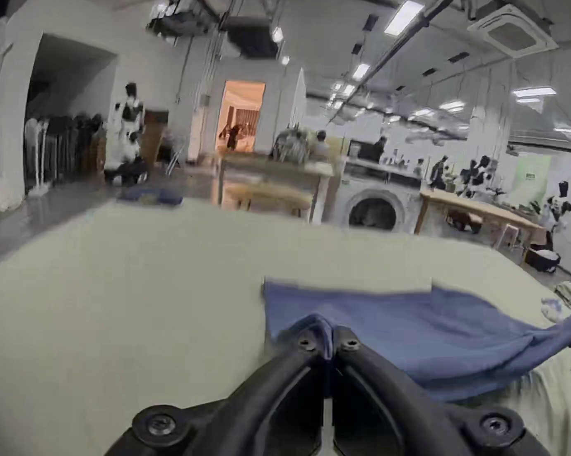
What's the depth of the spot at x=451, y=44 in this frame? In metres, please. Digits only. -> 4.41
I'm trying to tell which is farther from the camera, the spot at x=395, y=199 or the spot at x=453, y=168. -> spot at x=453, y=168
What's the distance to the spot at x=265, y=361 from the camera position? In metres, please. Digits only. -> 0.34
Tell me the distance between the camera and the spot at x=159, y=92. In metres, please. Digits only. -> 4.60
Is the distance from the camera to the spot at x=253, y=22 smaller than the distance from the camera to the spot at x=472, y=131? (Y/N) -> Y
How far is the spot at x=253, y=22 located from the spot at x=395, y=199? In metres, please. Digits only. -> 4.92
